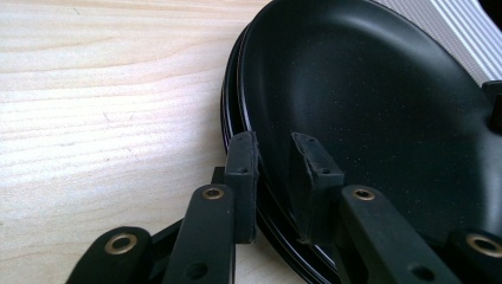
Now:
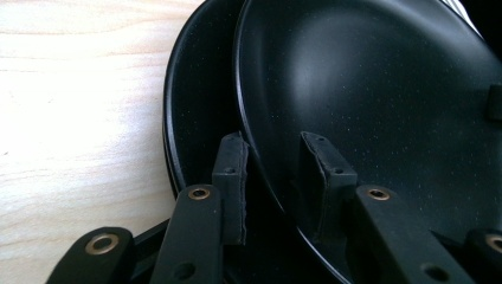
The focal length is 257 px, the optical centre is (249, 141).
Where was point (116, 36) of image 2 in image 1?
[171, 60]
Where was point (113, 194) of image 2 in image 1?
[184, 188]
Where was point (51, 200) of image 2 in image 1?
[142, 193]
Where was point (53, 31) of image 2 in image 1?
[126, 61]
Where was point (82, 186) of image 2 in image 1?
[162, 182]
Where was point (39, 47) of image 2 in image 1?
[118, 76]
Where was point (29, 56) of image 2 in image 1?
[112, 83]
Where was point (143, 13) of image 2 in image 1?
[189, 39]
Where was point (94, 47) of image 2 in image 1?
[156, 72]
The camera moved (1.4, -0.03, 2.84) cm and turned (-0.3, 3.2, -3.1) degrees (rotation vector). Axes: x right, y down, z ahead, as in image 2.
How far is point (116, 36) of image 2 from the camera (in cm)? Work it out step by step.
Match in image 1: (171, 60)
Lens distortion: small
With the camera's turn undone = (171, 60) rotated by (0.3, -3.2, 3.1) degrees = (160, 52)
Disparity in x = 160 − 116 = 44 px
Pixels from centre = 160 − 249 = -89 px
Depth = (focal length × move right − pixels from centre × move ahead) / disparity = (257 × 1.4 − (-89) × 2.84) / 44 = (359.8 − (-252.76)) / 44 = 612.56 / 44 = 13.9 cm
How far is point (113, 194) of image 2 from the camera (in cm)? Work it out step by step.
Match in image 1: (184, 188)
Lens distortion: small
With the camera's turn undone = (184, 188) rotated by (0.3, -3.2, 3.1) degrees = (166, 183)
Disparity in x = 166 − 113 = 53 px
Pixels from centre = 166 − 249 = -83 px
Depth = (focal length × move right − pixels from centre × move ahead) / disparity = (257 × 1.4 − (-83) × 2.84) / 53 = (359.8 − (-235.72)) / 53 = 595.52 / 53 = 11.2 cm
